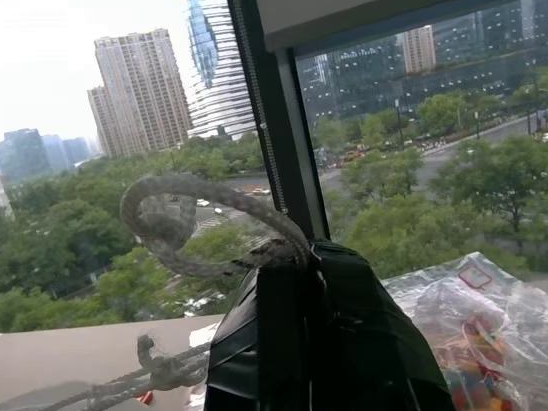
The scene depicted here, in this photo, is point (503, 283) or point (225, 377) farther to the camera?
point (503, 283)

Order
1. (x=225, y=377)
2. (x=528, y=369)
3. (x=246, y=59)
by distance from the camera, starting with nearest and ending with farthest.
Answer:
(x=225, y=377) → (x=528, y=369) → (x=246, y=59)

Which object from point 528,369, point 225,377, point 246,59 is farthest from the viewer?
point 246,59

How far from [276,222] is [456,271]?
39.1 cm

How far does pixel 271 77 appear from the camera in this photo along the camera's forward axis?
2.052 ft

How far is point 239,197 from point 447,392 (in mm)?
48

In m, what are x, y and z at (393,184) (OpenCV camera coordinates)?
(0.236, -0.041, 0.799)

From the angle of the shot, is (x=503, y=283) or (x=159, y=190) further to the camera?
(x=503, y=283)

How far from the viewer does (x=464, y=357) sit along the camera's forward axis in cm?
31.5

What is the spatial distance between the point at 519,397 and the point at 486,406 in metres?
0.03

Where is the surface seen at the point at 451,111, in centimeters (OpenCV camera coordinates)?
(31.9, -16.9, 73.1)

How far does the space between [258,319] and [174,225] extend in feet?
0.09

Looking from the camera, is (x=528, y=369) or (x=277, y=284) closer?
(x=277, y=284)

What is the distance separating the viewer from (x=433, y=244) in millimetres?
810

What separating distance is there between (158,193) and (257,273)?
0.080 ft

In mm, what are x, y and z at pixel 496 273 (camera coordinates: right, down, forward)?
(220, 68, 400)

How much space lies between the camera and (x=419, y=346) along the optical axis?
0.207 ft

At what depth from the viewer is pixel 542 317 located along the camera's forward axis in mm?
335

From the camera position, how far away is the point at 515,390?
29.8 cm

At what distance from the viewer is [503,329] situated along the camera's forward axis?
1.089 ft

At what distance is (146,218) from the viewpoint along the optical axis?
0.257ft

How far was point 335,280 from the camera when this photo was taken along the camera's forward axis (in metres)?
0.07

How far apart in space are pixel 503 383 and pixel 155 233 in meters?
0.32
